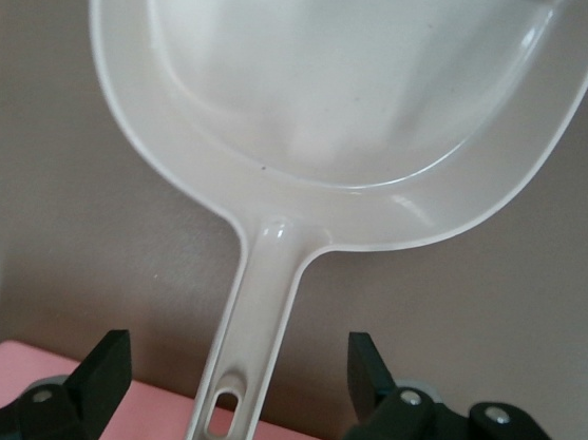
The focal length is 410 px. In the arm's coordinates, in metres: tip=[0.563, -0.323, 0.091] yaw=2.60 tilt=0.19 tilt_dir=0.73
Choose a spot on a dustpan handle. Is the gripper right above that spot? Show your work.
Dustpan handle: pixel (259, 295)
Where the gripper would land: (246, 317)
Gap right in the picture ≈ 0.006 m
Gap up in the picture ≈ 0.009 m
Picture right, in the arm's axes = (cos(yaw), sin(yaw)) = (cos(2.60), sin(2.60)) = (-0.857, 0.516)
Picture up, in the arm's axes = (-sin(yaw), cos(yaw)) = (-0.516, -0.857)
Move = gap right × picture right + gap up × picture up = 0.006 × (-0.857, 0.516) + 0.009 × (-0.516, -0.857) = (-0.010, -0.005) m
New position = tip + move = (0.563, -0.323) + (-0.010, -0.005) = (0.553, -0.328) m
Length of the move = √((-0.010)² + (-0.005)²) = 0.011 m
Lined up (within 0.02 m)? 0.011 < 0.02, so yes
